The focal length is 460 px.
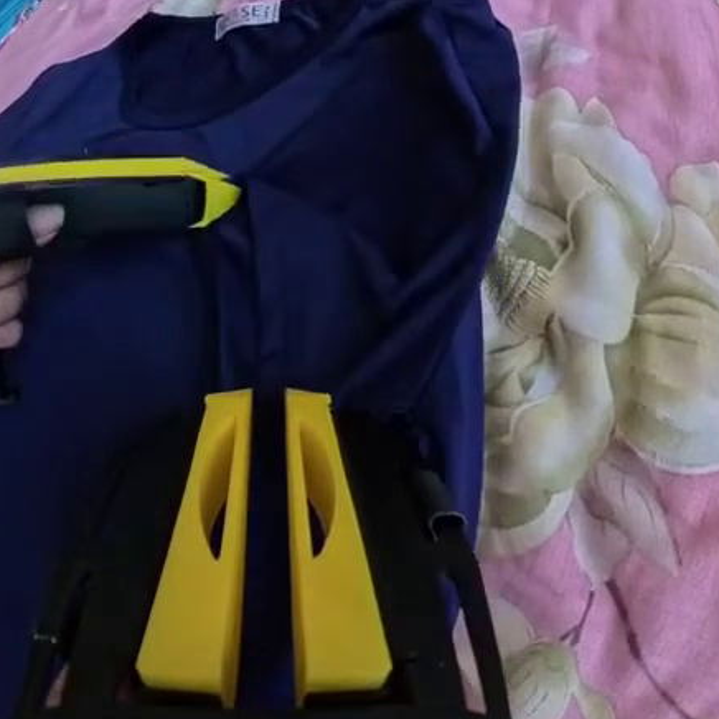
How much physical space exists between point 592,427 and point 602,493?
22 mm

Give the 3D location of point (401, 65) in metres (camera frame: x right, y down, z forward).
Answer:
(0.028, -0.152, 0.217)

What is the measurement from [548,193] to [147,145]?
229mm

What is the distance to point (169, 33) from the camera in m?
0.300

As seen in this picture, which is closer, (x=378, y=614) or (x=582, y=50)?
(x=378, y=614)

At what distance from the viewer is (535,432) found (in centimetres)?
15.5

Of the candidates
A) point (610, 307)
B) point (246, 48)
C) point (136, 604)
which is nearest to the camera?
point (136, 604)

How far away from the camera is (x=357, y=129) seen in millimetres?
215

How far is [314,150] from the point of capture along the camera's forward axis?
21.9 cm

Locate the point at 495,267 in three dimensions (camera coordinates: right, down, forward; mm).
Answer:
(54, -36, 181)

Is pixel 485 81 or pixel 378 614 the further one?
pixel 485 81

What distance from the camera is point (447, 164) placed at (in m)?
0.194

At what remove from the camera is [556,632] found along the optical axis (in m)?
0.128

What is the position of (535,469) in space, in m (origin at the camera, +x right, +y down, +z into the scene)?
(0.060, 0.035, 0.151)

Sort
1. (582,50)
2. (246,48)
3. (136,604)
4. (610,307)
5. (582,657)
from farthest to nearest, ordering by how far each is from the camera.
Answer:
1. (246,48)
2. (582,50)
3. (610,307)
4. (582,657)
5. (136,604)

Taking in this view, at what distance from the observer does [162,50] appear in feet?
0.977

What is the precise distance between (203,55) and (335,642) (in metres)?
0.357

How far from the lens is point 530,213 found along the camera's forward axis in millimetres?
181

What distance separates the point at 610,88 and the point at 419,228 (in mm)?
121

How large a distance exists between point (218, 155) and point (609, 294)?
203 mm

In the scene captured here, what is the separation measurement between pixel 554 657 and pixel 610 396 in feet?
0.283

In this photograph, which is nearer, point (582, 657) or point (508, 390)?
point (582, 657)

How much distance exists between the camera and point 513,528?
0.145 metres
